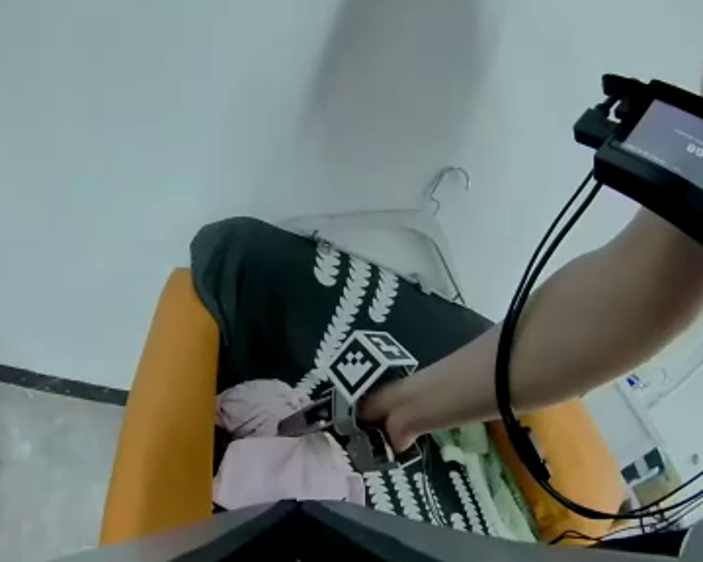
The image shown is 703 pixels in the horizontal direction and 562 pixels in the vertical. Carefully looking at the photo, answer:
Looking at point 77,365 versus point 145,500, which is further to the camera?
point 77,365

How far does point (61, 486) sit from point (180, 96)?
82.2 centimetres

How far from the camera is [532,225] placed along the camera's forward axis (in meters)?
0.598

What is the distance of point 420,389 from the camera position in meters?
0.305

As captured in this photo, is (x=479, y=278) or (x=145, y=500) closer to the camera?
(x=145, y=500)

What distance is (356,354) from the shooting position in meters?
0.341

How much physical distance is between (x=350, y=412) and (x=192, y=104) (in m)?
0.449

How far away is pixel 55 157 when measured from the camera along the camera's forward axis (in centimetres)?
31.0

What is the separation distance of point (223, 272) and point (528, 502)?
78.5cm

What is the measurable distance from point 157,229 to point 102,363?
0.380 metres

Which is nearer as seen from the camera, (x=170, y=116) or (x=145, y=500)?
(x=145, y=500)

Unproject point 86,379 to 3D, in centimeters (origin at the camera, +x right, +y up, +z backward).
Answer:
(-64.5, -20.8, -51.6)

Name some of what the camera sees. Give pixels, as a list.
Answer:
- wire hanger (426, 213)
- cloth (272, 457)

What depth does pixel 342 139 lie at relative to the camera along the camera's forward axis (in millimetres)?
442

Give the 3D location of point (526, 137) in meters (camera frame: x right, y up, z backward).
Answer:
(0.306, 0.261, -0.499)

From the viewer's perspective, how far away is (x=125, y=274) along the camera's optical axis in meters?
0.438

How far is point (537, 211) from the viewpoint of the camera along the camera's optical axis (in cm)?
58.3

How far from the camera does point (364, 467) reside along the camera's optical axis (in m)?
0.307
